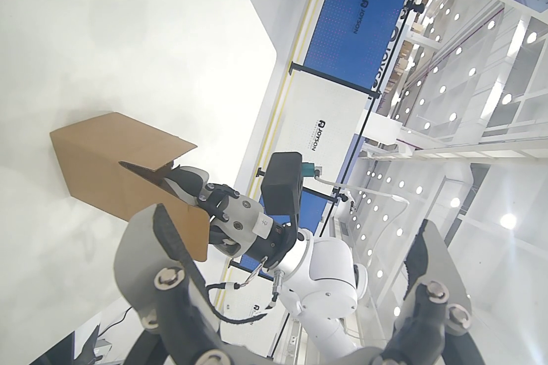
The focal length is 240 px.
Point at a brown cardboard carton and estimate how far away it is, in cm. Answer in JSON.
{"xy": [91, 150], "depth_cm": 20.8}
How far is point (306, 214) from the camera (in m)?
3.301
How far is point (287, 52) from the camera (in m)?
2.630
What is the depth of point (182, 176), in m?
0.256
